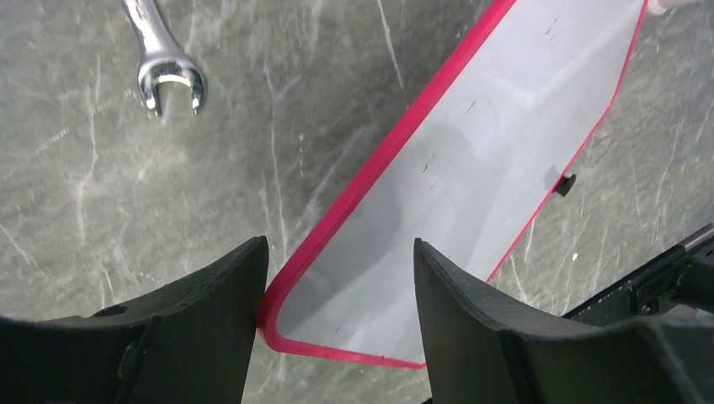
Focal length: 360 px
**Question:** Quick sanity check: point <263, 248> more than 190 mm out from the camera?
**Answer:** nope

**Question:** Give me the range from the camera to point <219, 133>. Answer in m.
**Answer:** 0.277 m

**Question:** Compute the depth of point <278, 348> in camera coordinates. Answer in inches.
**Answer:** 6.0 in

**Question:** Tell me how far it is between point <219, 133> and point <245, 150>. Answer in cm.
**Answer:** 2.3 cm

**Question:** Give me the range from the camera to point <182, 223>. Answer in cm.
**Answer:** 28.0 cm

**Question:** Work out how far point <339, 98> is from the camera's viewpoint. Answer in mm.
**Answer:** 304 mm

